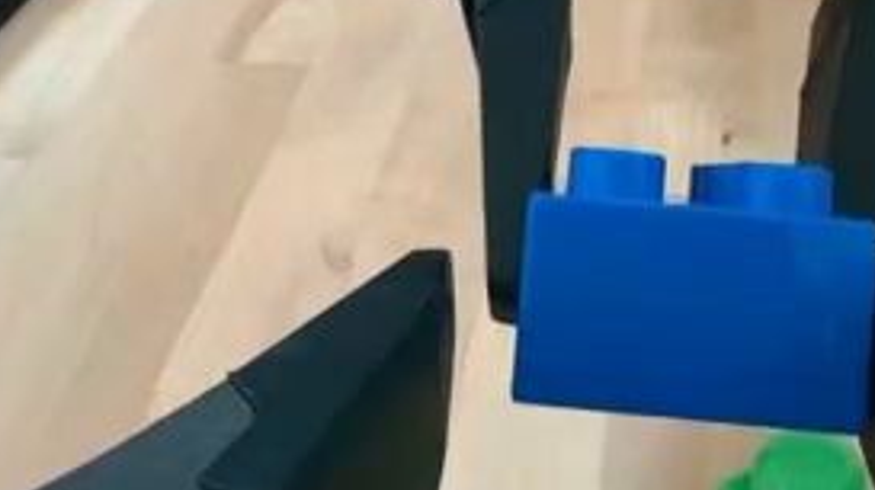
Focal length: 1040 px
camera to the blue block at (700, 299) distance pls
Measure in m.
0.097 meters
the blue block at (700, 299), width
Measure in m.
0.033 meters
